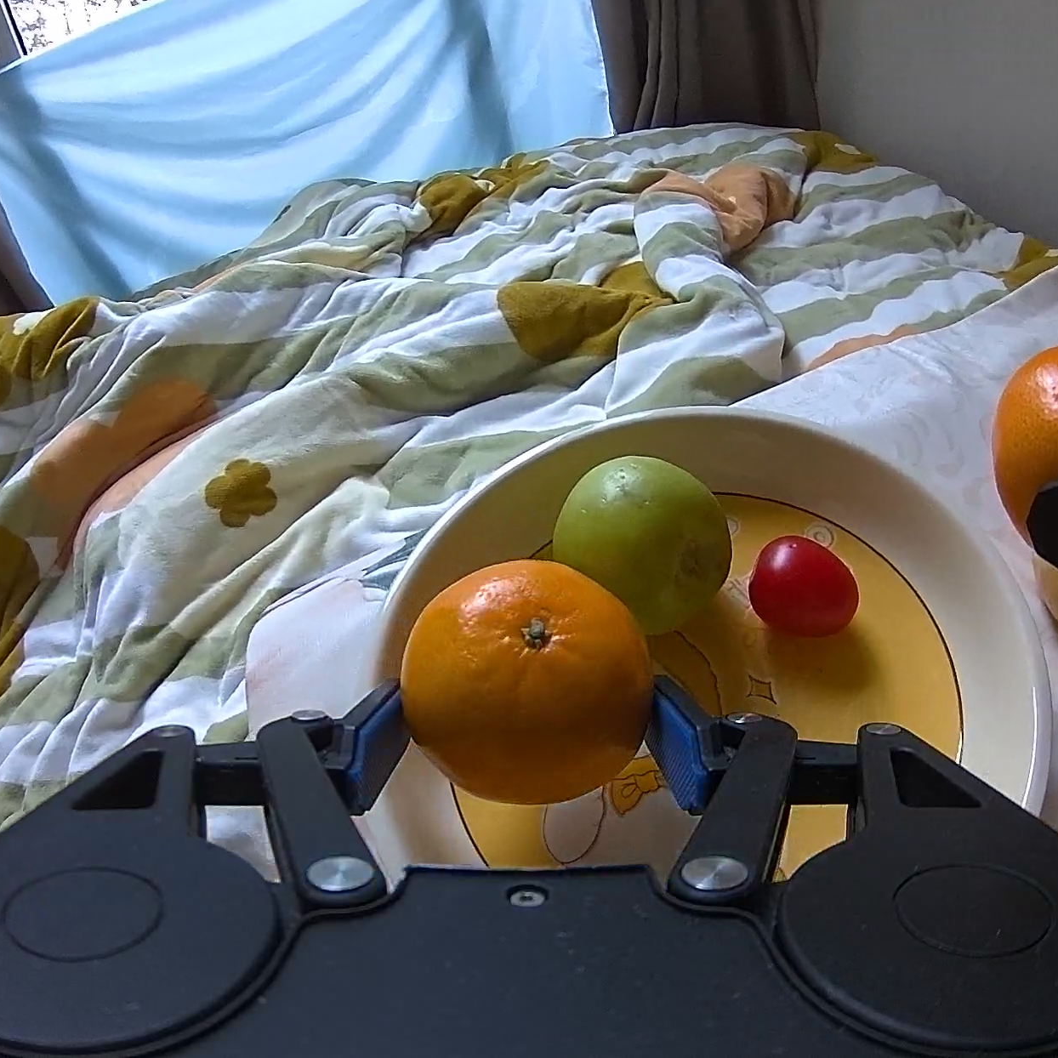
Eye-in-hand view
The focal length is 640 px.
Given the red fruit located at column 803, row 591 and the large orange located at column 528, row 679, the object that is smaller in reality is the red fruit.
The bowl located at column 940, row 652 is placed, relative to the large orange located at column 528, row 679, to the right in this shot.
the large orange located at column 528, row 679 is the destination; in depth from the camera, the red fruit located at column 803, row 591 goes closer
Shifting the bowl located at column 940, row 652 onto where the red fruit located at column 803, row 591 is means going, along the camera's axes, 5 cm left, 2 cm up and 0 cm forward.
